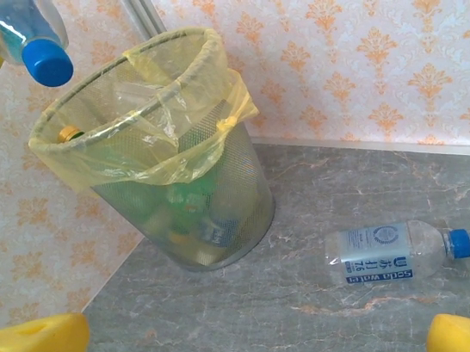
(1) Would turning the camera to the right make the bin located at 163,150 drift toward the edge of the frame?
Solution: yes
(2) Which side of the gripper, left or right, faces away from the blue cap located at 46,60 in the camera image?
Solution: right
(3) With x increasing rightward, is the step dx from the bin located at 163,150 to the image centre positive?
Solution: yes
